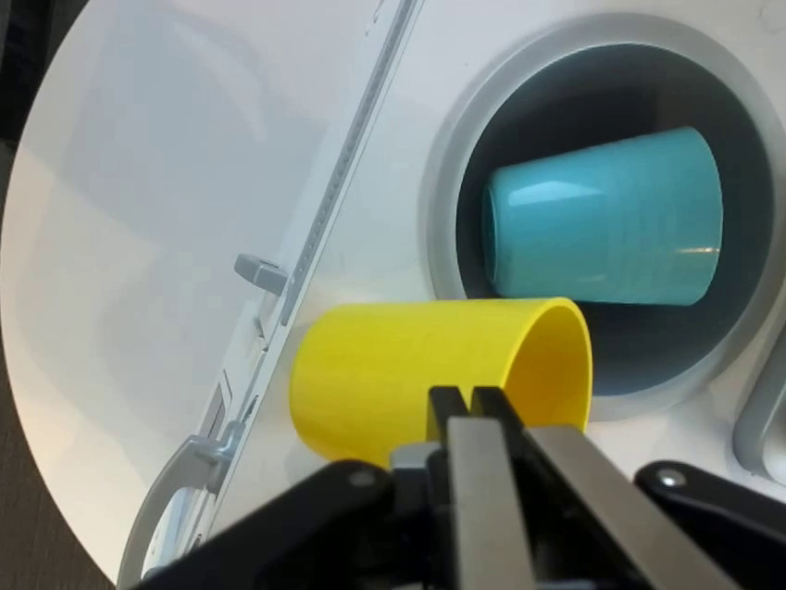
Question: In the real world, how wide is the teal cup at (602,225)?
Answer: About 2.5 in.

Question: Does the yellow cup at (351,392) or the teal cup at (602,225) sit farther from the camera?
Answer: The teal cup.

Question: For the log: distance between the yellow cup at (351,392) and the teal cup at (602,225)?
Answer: About 5.3 in.

